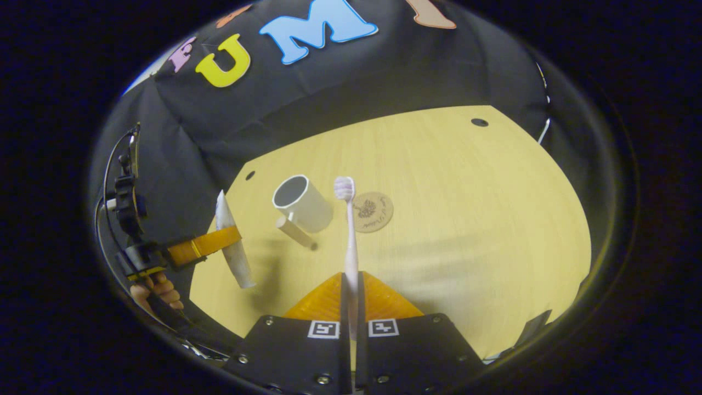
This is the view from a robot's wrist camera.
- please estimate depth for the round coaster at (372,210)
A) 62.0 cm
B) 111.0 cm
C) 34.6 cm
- C)
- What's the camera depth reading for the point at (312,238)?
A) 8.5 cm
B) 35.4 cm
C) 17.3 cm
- B)
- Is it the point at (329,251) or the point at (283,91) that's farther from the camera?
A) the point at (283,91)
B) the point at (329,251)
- A)
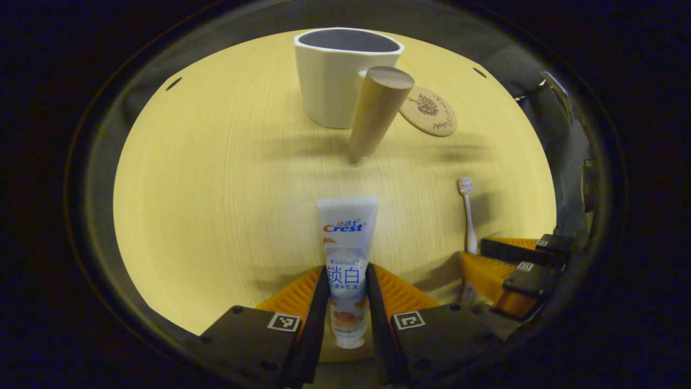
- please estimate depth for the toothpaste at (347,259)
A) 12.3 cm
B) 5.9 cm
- A)
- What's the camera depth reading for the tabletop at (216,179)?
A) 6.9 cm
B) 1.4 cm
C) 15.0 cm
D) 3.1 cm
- C)
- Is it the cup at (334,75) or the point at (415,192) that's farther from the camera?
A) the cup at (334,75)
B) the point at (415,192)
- B)
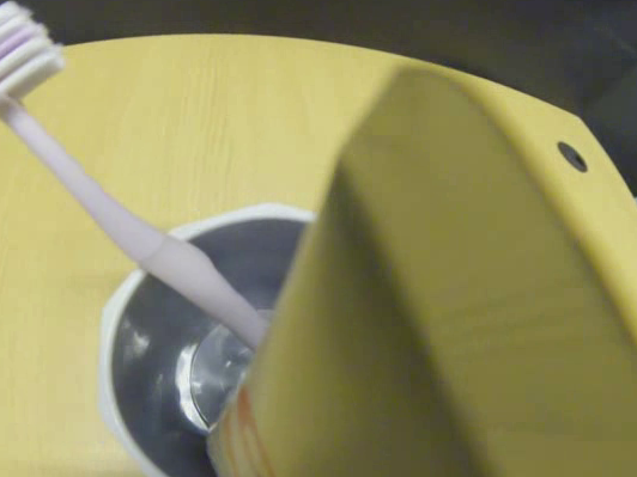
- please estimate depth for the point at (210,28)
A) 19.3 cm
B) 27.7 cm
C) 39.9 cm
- C)
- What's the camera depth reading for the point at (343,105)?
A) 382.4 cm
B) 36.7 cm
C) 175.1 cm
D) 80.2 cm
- B)
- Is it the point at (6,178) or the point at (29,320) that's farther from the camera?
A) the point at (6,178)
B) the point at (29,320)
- A)
